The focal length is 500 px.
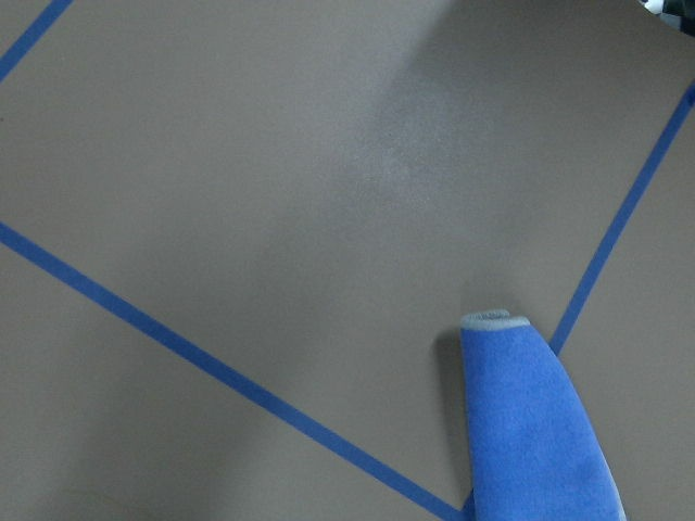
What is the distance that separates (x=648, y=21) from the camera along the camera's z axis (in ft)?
1.27

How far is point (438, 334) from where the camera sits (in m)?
0.33

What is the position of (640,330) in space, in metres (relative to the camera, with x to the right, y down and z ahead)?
(0.205, 0.051, 0.354)

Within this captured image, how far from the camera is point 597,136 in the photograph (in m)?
0.37

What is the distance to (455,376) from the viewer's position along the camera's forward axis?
32.9cm

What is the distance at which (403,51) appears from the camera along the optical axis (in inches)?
13.83

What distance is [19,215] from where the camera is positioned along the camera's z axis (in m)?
0.30

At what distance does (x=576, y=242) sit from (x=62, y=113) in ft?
1.15

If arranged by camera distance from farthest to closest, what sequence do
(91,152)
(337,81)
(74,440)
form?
(337,81), (91,152), (74,440)

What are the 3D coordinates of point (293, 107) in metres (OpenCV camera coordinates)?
(-0.037, -0.100, 0.334)

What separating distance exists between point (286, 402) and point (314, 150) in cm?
16.3

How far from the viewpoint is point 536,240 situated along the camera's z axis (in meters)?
0.35

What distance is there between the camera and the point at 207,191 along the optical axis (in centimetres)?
31.8

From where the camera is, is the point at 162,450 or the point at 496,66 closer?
the point at 162,450

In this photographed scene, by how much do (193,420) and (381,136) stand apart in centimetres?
21.8

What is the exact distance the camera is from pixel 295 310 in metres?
0.32

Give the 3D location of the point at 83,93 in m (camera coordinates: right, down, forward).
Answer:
(-0.166, -0.103, 0.314)

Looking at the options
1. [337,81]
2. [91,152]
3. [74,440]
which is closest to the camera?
[74,440]

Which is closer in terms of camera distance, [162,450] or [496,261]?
[162,450]

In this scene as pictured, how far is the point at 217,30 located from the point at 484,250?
0.23 metres

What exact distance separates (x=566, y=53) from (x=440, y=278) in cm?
19.6

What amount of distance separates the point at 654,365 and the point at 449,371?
0.15 metres
